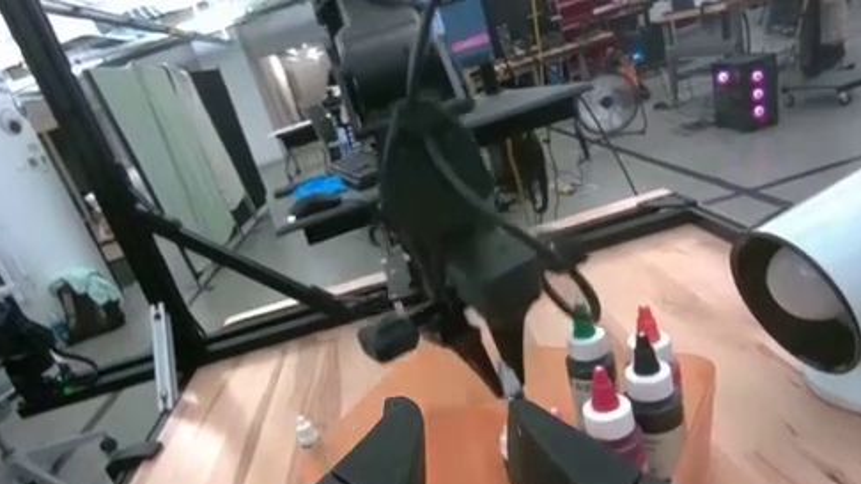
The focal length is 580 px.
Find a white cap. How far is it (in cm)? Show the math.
Position in the image: (612, 424)
Edge pixels: (586, 424), (631, 414)
Apparent size = √((631 − 586)² + (424 − 414)²) = 46 px
Actual size ≈ 2.5 cm
Depth = focal length × actual size ÷ apparent size = 580 × 2.5 ÷ 46 = 31.5 cm
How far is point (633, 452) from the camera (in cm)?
32.6
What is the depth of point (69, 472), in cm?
243.6
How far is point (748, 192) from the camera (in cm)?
310.8
